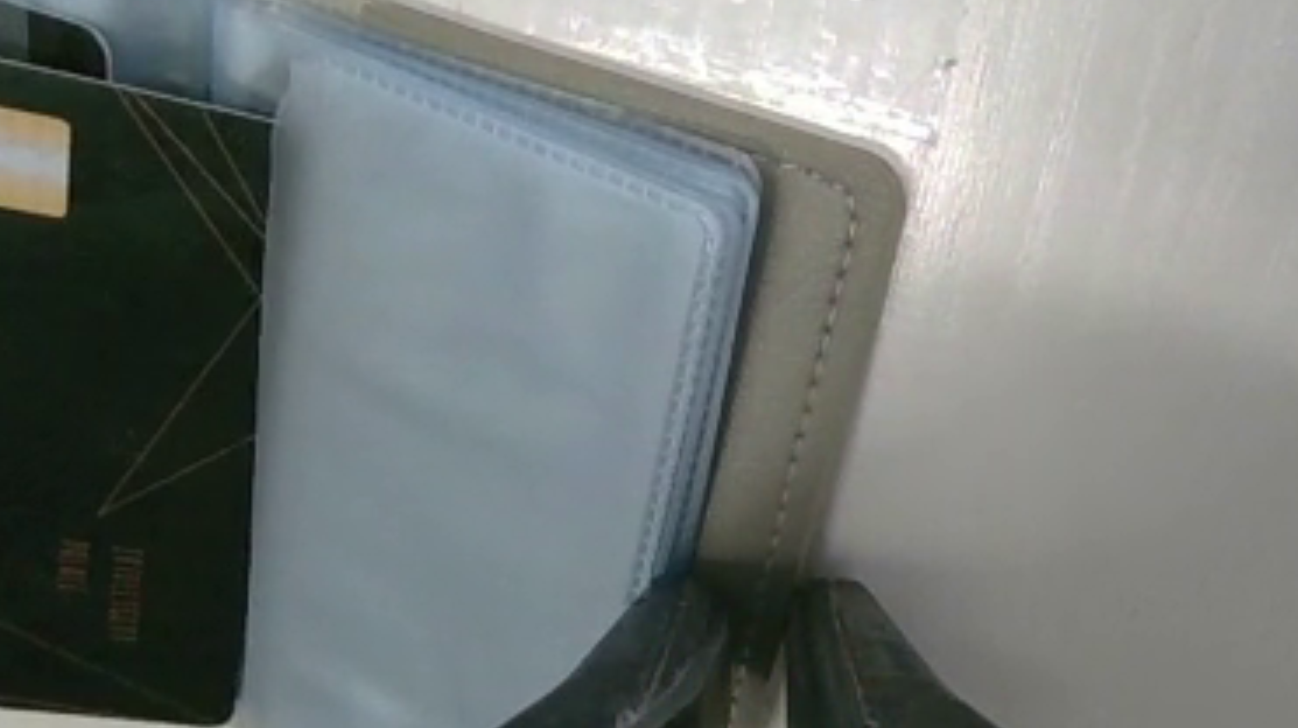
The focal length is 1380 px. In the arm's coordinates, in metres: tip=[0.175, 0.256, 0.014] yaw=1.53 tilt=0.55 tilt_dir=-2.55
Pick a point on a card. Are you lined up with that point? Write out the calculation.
Card: at (15, 533)
Spot straight below the gripper: (758, 609)
Gap right in the image ≈ -0.083 m
Gap up in the image ≈ 0.003 m
Image right, in the arm's axes = (cos(yaw), sin(yaw)) = (cos(1.53), sin(1.53)) = (0.041, 0.999)
Image up, in the arm's axes = (-sin(yaw), cos(yaw)) = (-0.999, 0.041)
Move = gap right × image right + gap up × image up = -0.083 × (0.041, 0.999) + 0.003 × (-0.999, 0.041) = (-0.006, -0.083) m
Target = tip + move = (0.175, 0.256) + (-0.006, -0.083) = (0.169, 0.173) m
Length of the move = √((-0.006)² + (-0.083)²) = 0.083 m
Lined up (within 0.02 m)? 0.083 ≥ 0.02, so no
